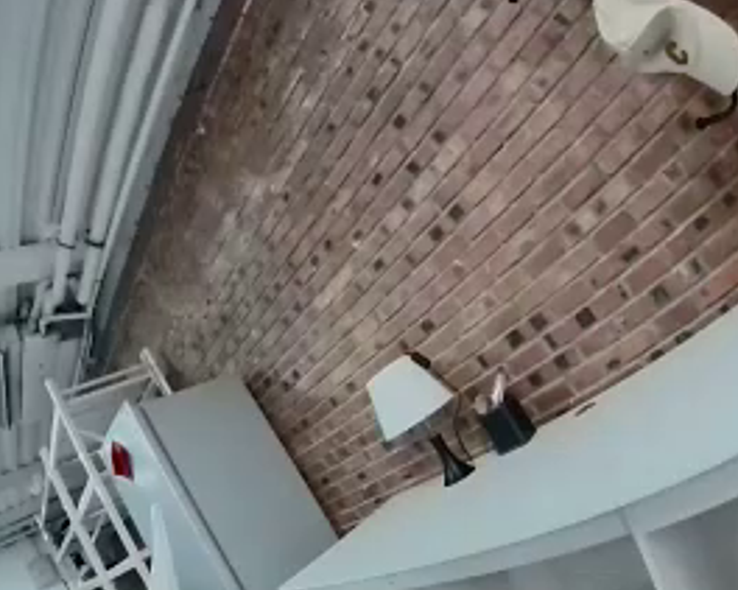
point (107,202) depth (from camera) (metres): 1.82
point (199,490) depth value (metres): 1.30
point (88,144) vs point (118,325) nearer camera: point (88,144)
